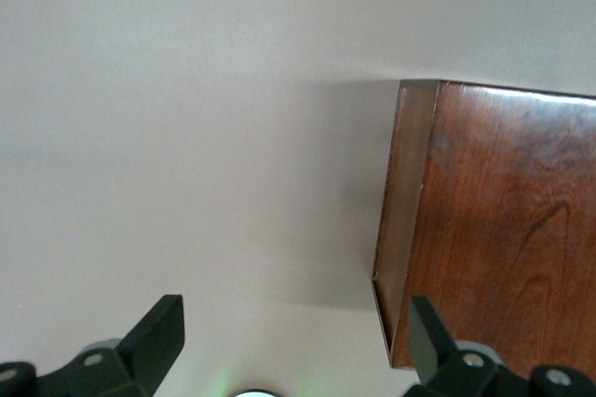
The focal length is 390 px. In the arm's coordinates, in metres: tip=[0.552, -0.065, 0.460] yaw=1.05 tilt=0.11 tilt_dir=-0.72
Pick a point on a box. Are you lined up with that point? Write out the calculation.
Box: pixel (505, 238)
Where the gripper would land: (319, 155)
Offset right in the image ≈ 0.209 m
Offset up in the image ≈ -0.065 m
Image right, in the arm's axes = (cos(yaw), sin(yaw)) = (cos(1.05), sin(1.05)) = (0.498, 0.867)
Image up, in the arm's axes = (-sin(yaw), cos(yaw)) = (-0.867, 0.498)
Move = offset right × image right + offset up × image up = 0.209 × (0.498, 0.867) + (-0.065) × (-0.867, 0.498) = (0.160, 0.149) m
Goal = tip + move = (0.552, -0.065) + (0.160, 0.149) = (0.712, 0.084) m
Distance to move = √(0.160² + 0.149²) = 0.219 m
Lined up (within 0.02 m)? 0.219 ≥ 0.02, so no
